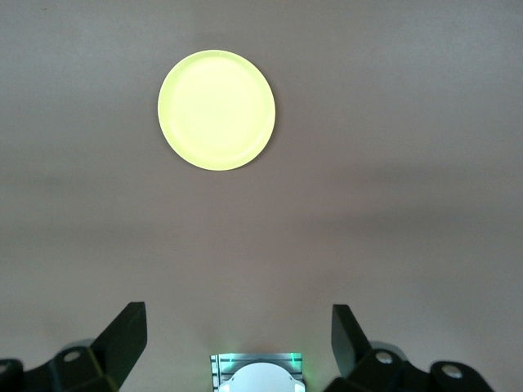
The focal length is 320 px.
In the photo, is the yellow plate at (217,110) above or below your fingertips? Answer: Above.
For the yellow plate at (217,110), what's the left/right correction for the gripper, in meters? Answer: Left 0.059 meters.
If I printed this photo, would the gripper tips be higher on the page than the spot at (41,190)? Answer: No.
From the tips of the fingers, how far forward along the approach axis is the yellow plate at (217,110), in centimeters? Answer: Approximately 36.7 centimeters.
